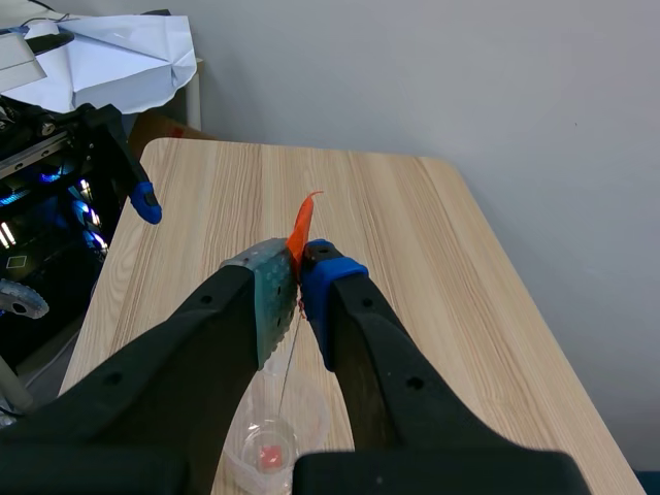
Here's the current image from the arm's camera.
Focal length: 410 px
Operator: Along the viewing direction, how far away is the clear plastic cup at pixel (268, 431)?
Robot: about 402mm
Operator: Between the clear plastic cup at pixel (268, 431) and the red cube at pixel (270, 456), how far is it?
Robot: about 24mm
